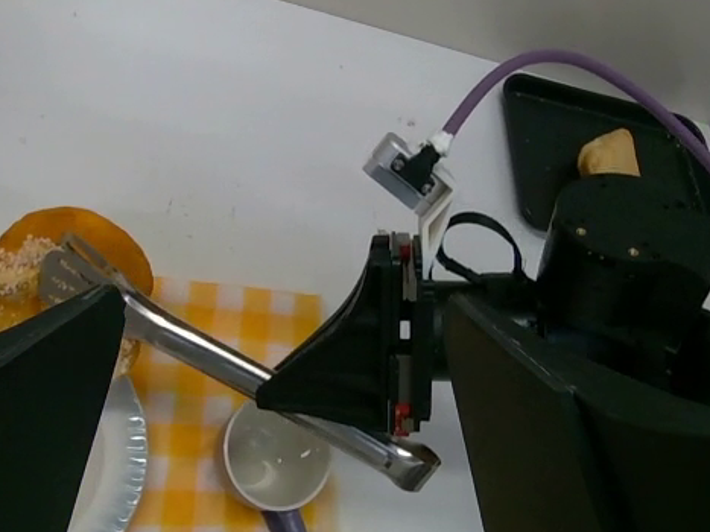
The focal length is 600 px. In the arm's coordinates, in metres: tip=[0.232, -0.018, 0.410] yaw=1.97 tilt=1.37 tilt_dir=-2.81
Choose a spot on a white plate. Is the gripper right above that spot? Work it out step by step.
White plate: pixel (113, 481)
Spot straight below the gripper: (150, 465)
Gap right in the image: about -0.029 m
Gap up in the image: about -0.014 m
Image right, in the arm's axes = (cos(yaw), sin(yaw)) = (cos(1.97), sin(1.97)) = (-0.389, 0.921)
Image up, in the arm's axes = (-sin(yaw), cos(yaw)) = (-0.921, -0.389)
Move = gap right * image right + gap up * image up = -0.029 * (-0.389, 0.921) + (-0.014) * (-0.921, -0.389) = (0.024, -0.021) m
New position = tip + move = (0.232, -0.018) + (0.024, -0.021) = (0.256, -0.039) m
Distance to move = sqrt(0.024^2 + (-0.021)^2) = 0.032 m
Lined up (within 0.02 m)? 0.032 >= 0.02, so no
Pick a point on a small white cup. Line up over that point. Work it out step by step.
Small white cup: pixel (275, 465)
Spot straight below the gripper: (150, 465)
Gap right in the image: about 0.093 m
Gap up in the image: about 0.000 m
Image right, in the arm's axes = (cos(yaw), sin(yaw)) = (cos(1.97), sin(1.97)) = (-0.389, 0.921)
Image up, in the arm's axes = (-sin(yaw), cos(yaw)) = (-0.921, -0.389)
Move = gap right * image right + gap up * image up = 0.093 * (-0.389, 0.921) + 0.000 * (-0.921, -0.389) = (-0.036, 0.086) m
New position = tip + move = (0.232, -0.018) + (-0.036, 0.086) = (0.196, 0.068) m
Distance to move = sqrt((-0.036)^2 + 0.086^2) = 0.093 m
Lined up to begin with (within 0.02 m)? 0.093 >= 0.02, so no
